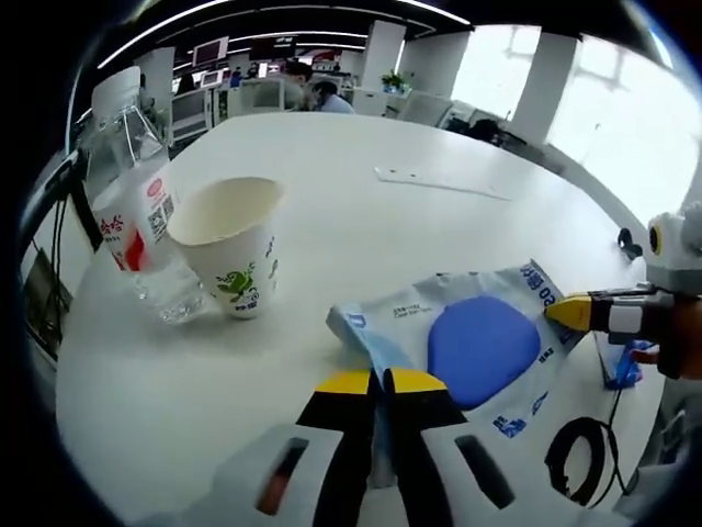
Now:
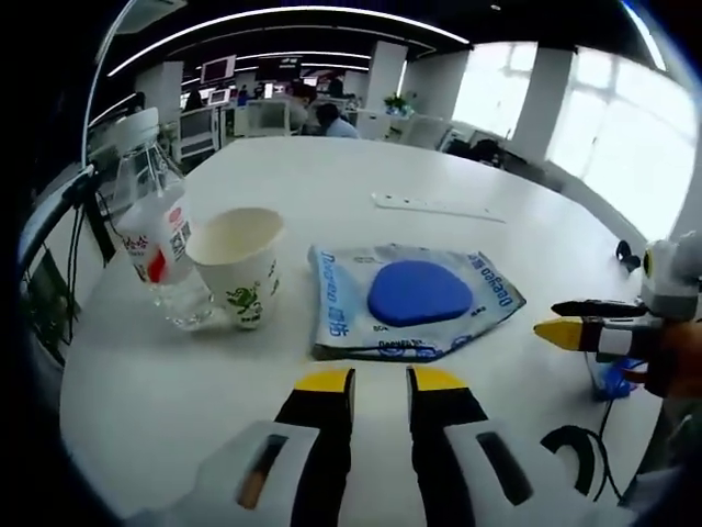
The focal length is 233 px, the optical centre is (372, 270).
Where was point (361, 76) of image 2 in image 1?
[357, 55]
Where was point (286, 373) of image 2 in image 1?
[294, 369]
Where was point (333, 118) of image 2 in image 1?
[330, 94]
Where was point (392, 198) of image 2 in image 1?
[396, 172]
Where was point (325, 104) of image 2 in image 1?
[321, 82]
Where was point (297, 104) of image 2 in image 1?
[292, 83]
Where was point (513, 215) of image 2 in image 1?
[519, 195]
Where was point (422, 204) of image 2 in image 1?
[428, 180]
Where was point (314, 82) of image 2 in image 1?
[309, 61]
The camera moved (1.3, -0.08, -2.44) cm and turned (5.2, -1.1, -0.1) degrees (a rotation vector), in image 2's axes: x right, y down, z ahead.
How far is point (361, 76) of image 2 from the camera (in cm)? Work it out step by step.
Match in image 1: (357, 55)
Lens distortion: too large to triangulate
Depth by eye ≈ 391.7 cm
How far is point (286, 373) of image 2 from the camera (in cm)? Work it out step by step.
Match in image 1: (294, 369)
Lens distortion: too large to triangulate
Depth by eye ≈ 15.5 cm
